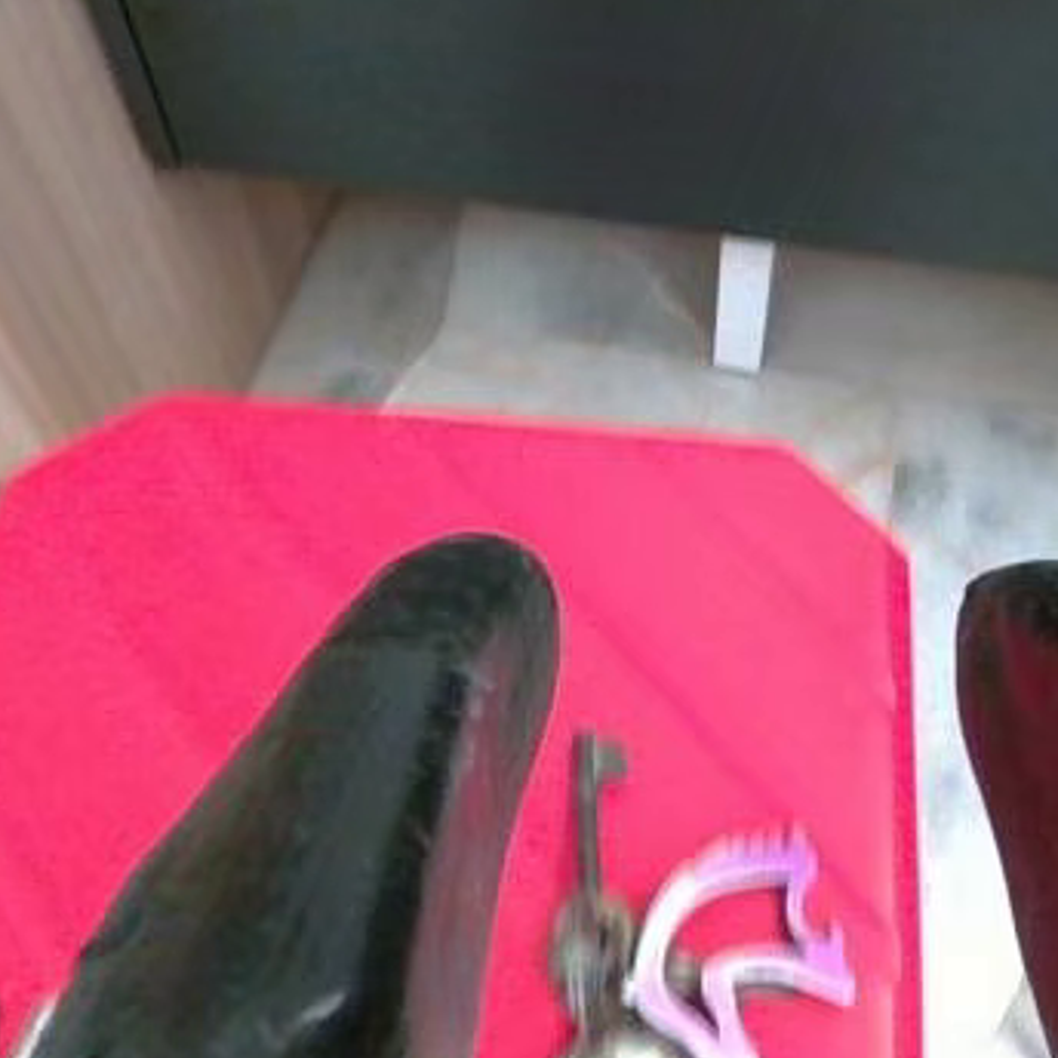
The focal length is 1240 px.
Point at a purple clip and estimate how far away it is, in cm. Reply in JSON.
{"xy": [733, 868], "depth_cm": 27.9}
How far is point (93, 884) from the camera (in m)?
0.279
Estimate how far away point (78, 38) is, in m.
0.671
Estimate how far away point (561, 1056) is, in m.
0.259
